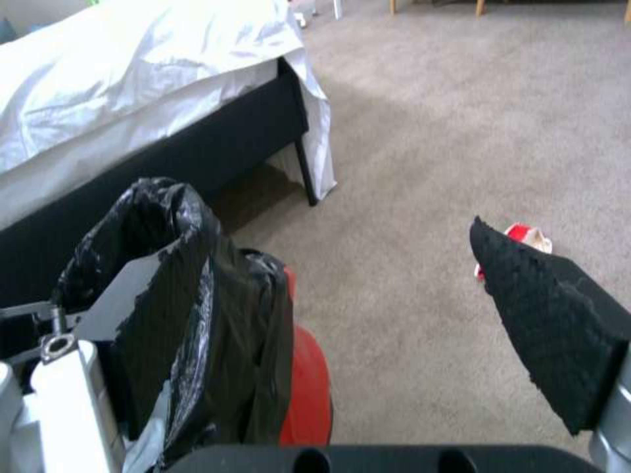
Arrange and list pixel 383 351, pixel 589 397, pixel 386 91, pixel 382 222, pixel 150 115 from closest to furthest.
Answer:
1. pixel 589 397
2. pixel 383 351
3. pixel 150 115
4. pixel 382 222
5. pixel 386 91

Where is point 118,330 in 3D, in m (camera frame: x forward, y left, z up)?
(0.073, 0.045, -0.016)

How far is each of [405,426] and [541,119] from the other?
2.973 ft

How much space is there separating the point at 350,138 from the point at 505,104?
569 millimetres

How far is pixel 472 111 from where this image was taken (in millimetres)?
1175

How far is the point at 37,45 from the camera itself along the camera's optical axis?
679 mm

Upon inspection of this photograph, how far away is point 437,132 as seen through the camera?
115.1cm

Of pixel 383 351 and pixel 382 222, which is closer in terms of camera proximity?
pixel 383 351

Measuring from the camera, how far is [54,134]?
0.680 m

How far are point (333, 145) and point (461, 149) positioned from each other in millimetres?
492

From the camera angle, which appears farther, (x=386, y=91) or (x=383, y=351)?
(x=386, y=91)

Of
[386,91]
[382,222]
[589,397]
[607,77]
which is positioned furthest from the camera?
[386,91]

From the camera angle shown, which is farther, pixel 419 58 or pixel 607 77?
pixel 419 58

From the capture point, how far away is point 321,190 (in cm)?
105.4

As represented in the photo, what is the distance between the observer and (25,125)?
65.7cm

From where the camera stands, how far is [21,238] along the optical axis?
28.17 inches

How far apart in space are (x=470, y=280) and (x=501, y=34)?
135.1 centimetres

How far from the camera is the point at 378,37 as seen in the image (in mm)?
2169

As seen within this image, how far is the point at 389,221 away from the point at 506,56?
0.981 metres

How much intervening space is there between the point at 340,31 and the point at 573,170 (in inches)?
84.90

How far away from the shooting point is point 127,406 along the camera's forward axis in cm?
7.4

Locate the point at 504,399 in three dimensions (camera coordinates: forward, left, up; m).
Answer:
(0.536, -0.318, -0.205)

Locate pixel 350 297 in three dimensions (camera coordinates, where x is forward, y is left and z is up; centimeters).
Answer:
(77.0, -8.2, -10.7)
